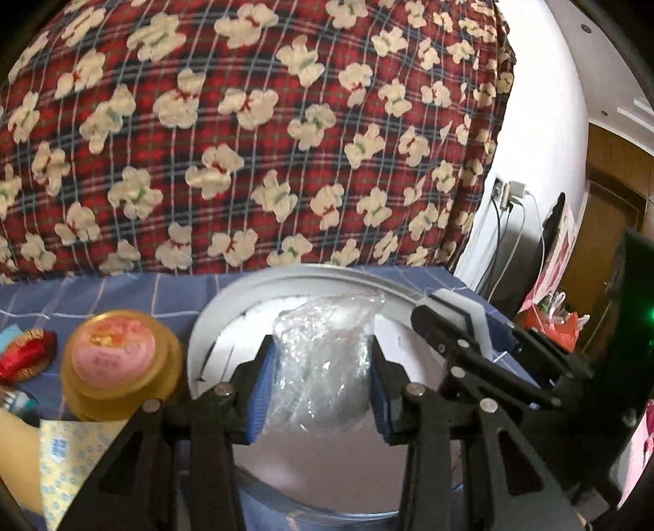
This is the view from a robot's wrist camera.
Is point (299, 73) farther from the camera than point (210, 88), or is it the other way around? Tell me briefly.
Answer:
My answer is point (299, 73).
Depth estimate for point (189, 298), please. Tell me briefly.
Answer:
Around 0.295 m.
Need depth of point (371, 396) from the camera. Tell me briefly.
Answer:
I'd say 0.094 m.
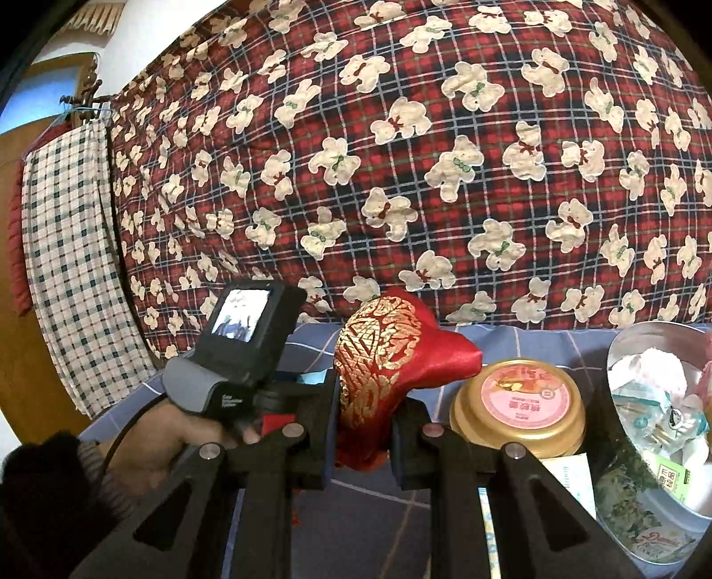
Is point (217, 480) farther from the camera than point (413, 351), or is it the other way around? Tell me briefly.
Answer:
My answer is point (413, 351).
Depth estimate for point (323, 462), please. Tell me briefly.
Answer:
Around 0.068 m.
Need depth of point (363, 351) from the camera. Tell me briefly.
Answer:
I'd say 0.103 m.
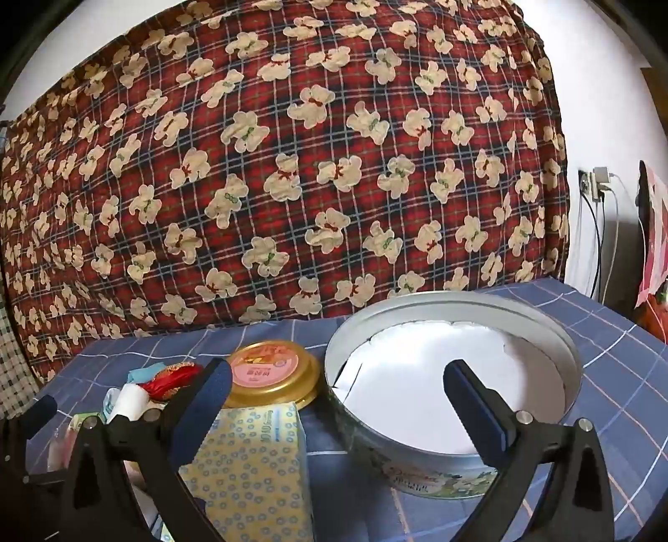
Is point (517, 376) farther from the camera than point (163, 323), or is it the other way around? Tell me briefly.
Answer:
My answer is point (163, 323).
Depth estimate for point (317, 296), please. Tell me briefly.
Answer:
Around 0.455 m.
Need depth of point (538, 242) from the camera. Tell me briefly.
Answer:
I'd say 0.472 m.
